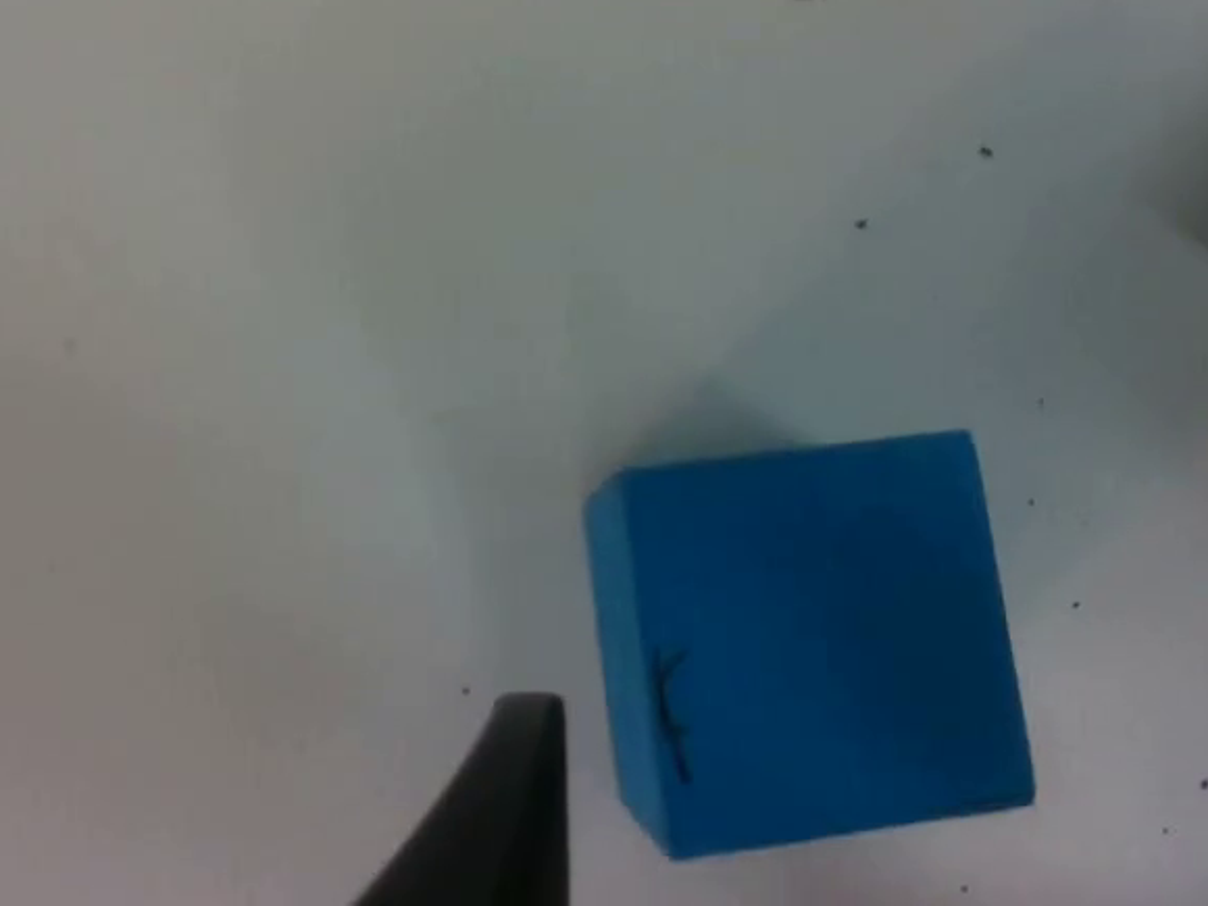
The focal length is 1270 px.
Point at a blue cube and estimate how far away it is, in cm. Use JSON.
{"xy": [813, 636], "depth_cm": 16.5}
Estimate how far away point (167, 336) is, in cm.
21.5
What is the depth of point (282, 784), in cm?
20.4
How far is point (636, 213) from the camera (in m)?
0.226
